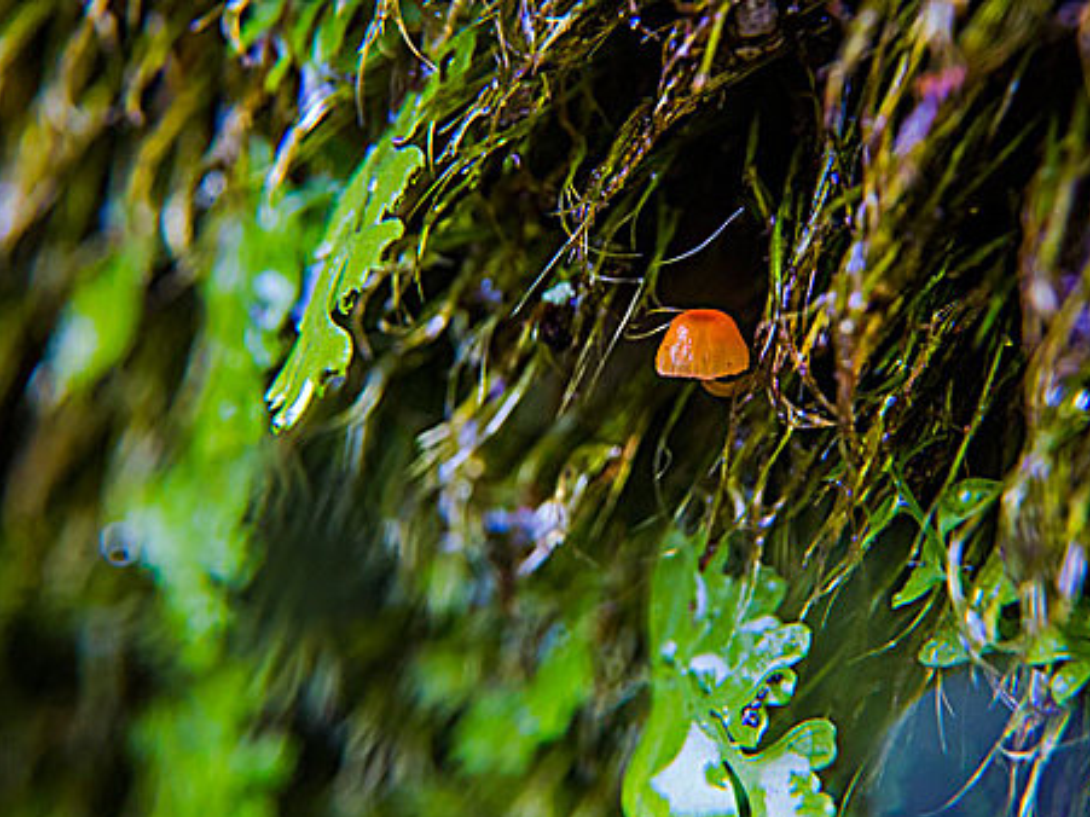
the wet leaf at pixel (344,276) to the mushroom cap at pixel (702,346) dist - 33 millimetres.
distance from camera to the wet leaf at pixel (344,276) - 121 millimetres.
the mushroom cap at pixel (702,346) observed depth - 114 millimetres.
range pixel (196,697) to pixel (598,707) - 49 millimetres.
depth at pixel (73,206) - 149 millimetres.
